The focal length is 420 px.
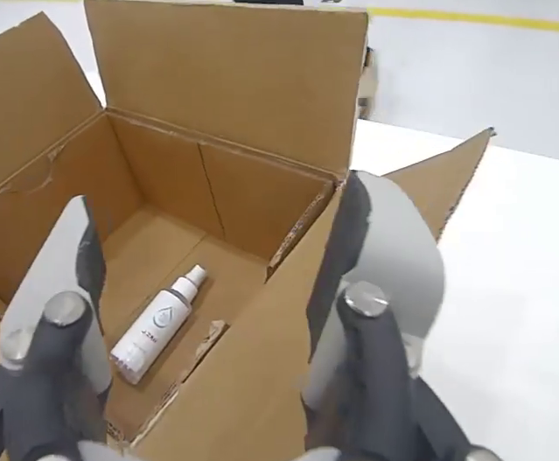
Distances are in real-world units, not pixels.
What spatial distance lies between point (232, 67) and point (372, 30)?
2.026 meters

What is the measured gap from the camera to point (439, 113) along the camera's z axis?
5.293ft

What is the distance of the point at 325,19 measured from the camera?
0.278 metres

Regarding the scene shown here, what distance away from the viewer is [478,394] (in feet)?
1.245

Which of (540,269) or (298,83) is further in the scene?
(540,269)

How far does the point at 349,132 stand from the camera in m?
0.306

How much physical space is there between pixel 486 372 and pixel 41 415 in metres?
0.404

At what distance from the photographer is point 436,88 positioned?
1714mm

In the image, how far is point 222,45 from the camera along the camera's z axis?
0.328m

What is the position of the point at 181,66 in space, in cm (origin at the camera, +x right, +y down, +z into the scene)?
(-8.9, -14.6, 36.3)

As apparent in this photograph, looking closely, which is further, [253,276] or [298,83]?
[253,276]

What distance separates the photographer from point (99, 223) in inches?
20.11

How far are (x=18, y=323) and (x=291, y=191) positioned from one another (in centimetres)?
29.8

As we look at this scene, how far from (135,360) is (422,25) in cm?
217.0

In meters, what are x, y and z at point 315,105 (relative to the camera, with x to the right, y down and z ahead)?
(0.025, -0.091, 0.311)

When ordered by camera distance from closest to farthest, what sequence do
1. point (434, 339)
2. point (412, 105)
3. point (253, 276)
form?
point (434, 339) → point (253, 276) → point (412, 105)

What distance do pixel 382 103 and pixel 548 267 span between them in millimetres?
1361

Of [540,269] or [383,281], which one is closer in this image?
[383,281]

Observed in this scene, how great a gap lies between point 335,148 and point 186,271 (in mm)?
254

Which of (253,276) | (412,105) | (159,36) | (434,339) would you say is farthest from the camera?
(412,105)

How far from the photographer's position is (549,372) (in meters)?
0.384

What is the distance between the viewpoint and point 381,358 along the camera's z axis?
0.255ft

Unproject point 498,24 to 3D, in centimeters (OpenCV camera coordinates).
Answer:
(100.5, -94.2, 197.8)
